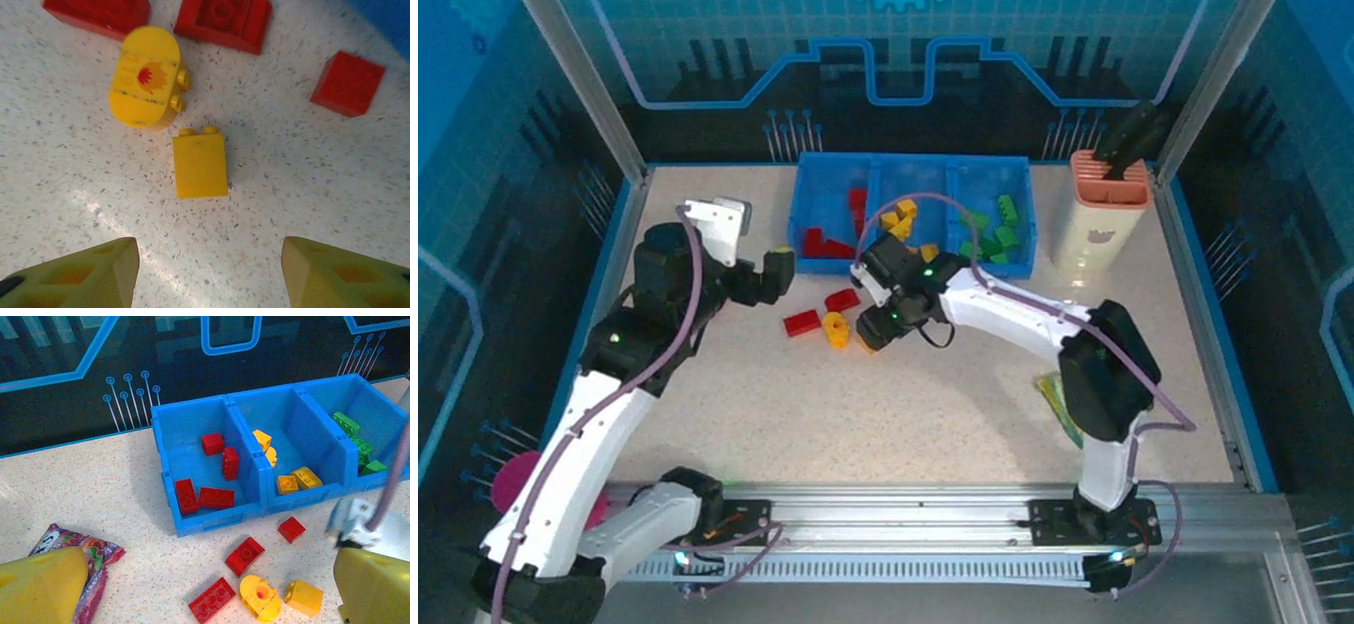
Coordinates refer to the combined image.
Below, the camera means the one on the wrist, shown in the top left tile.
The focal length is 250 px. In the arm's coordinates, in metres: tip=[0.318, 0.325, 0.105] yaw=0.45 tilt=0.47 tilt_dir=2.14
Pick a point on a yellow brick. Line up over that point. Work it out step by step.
Yellow brick: pixel (200, 163)
Spot straight below the gripper: (216, 205)
Gap right in the picture ≈ -0.008 m
Gap up in the picture ≈ 0.031 m
Picture right, in the arm's axes = (cos(yaw), sin(yaw)) = (cos(0.45), sin(0.45)) = (0.900, 0.435)
Picture up, in the arm's axes = (-sin(yaw), cos(yaw)) = (-0.435, 0.900)
Move = gap right * picture right + gap up * picture up = -0.008 * (0.900, 0.435) + 0.031 * (-0.435, 0.900) = (-0.021, 0.024) m
Target = tip + move = (0.318, 0.325) + (-0.021, 0.024) = (0.297, 0.349) m
Length of the move = sqrt((-0.021)^2 + 0.024^2) = 0.032 m
Already lined up (within 0.02 m)? 0.032 >= 0.02, so no
